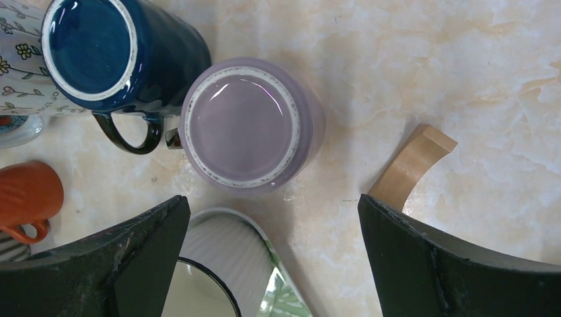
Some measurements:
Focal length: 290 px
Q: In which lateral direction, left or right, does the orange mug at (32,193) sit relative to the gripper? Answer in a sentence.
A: With respect to the fingers, the orange mug at (32,193) is located on the left.
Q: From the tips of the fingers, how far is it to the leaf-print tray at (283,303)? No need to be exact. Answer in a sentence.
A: The gap from the gripper tips to the leaf-print tray at (283,303) is around 16 centimeters.
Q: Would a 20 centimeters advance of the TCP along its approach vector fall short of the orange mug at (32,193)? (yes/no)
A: No.
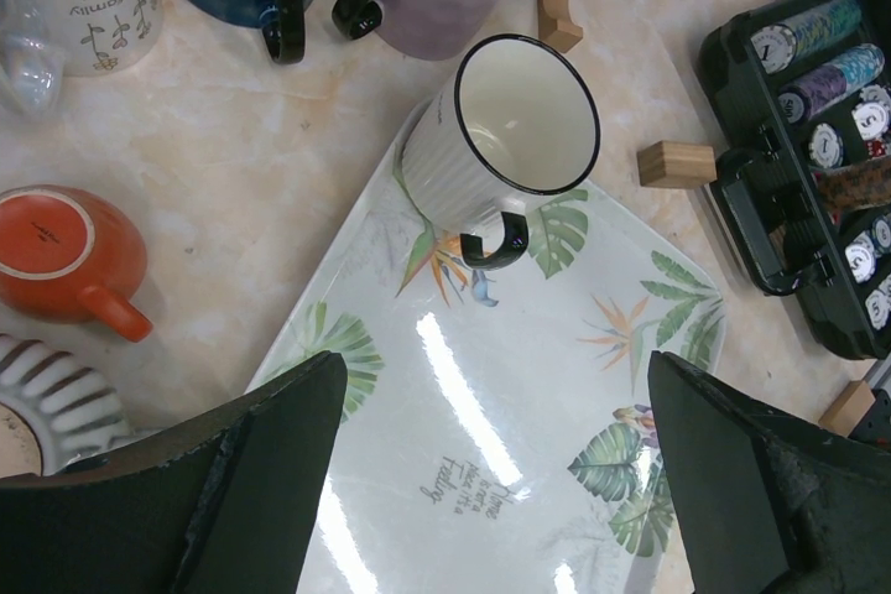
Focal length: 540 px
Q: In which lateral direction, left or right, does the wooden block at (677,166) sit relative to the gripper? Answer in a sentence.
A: With respect to the fingers, the wooden block at (677,166) is located on the right.
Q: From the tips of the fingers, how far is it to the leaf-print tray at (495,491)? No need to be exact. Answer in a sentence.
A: The gap from the gripper tips to the leaf-print tray at (495,491) is around 22 centimeters.
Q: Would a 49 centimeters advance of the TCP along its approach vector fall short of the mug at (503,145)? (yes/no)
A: No.
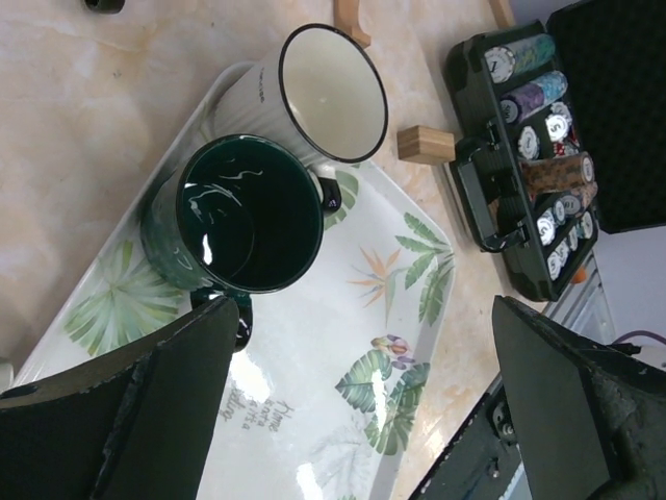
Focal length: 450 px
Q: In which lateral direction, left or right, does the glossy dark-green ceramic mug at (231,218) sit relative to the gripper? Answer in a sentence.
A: With respect to the fingers, the glossy dark-green ceramic mug at (231,218) is located on the left.
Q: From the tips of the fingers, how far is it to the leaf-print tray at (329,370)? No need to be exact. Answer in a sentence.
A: The gap from the gripper tips to the leaf-print tray at (329,370) is around 25 centimeters.
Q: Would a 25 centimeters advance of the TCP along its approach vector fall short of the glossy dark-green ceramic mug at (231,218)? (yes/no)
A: No.
